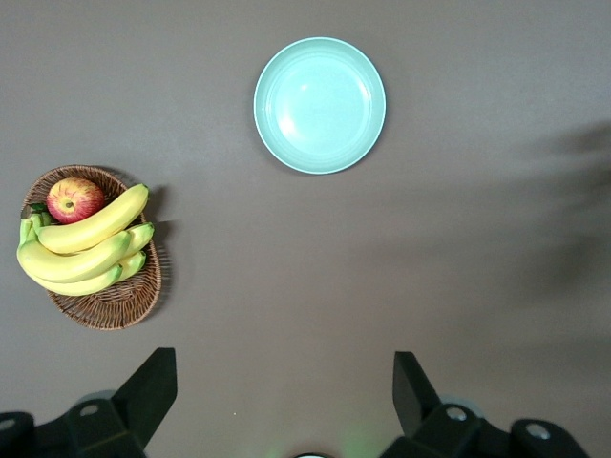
Operator: I'm trying to tell which is farther from the camera, the spot at pixel (263, 375) or the spot at pixel (353, 118). Reply in plain English.
Robot: The spot at pixel (263, 375) is more distant.
Operator: Can you tell how far the spot at pixel (478, 364) is from the camera? Roughly is fine. Reply in plain English.
Robot: About 66 centimetres.
Operator: Say the depth of the spot at pixel (400, 235). Roughly is fine. Reply in plain English.
Robot: It's about 61 centimetres away.
Operator: Estimate the camera's range to the spot at pixel (343, 442). Roughly is fine. Reply in plain English.
Robot: Estimated at 69 centimetres.
